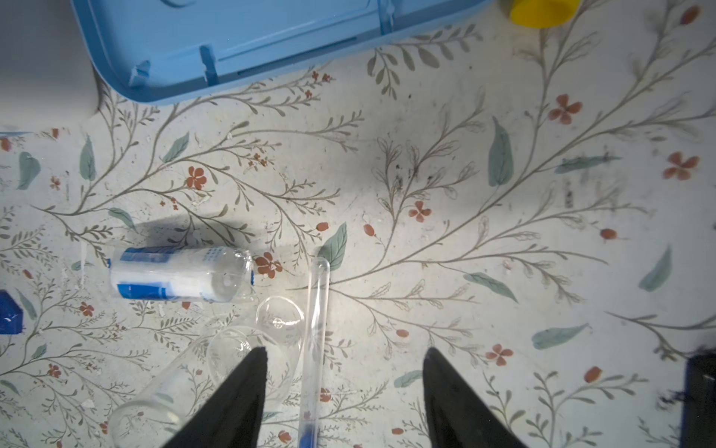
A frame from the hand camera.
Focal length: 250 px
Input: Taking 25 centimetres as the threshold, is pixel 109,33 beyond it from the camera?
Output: no
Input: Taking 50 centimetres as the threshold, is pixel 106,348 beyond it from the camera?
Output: no
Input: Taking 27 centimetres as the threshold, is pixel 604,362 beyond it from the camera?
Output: no
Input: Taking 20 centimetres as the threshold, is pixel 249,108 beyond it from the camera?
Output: no
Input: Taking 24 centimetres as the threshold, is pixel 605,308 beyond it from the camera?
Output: no
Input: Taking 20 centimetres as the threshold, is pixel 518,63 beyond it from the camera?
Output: no
